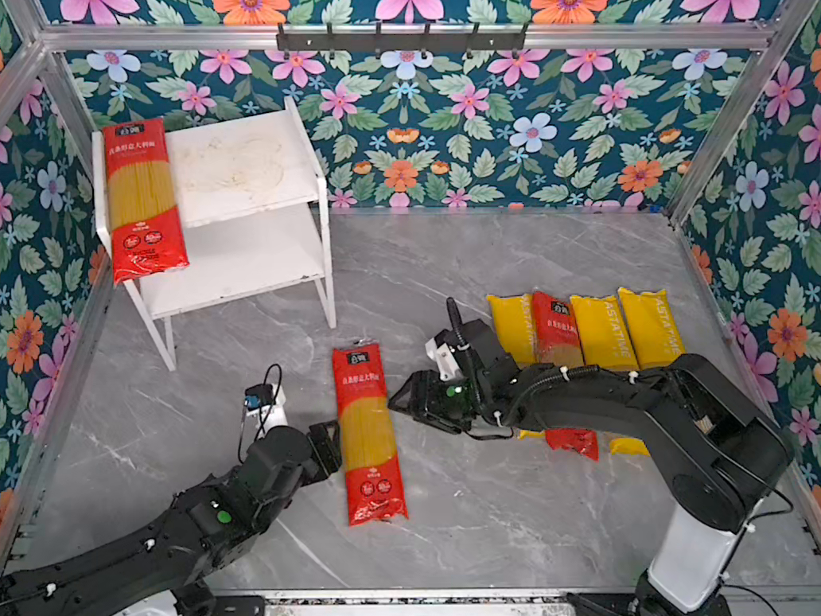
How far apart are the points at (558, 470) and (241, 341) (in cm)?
56.7
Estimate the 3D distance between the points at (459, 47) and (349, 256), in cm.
44.0
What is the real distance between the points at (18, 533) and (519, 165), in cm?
106.9
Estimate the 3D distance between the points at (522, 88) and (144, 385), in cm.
84.0
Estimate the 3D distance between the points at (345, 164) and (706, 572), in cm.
88.0
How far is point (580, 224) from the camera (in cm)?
122.7
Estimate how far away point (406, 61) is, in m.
1.004
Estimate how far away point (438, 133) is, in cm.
112.5
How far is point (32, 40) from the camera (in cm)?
93.5
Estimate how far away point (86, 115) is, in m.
1.083
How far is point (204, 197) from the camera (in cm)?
79.1
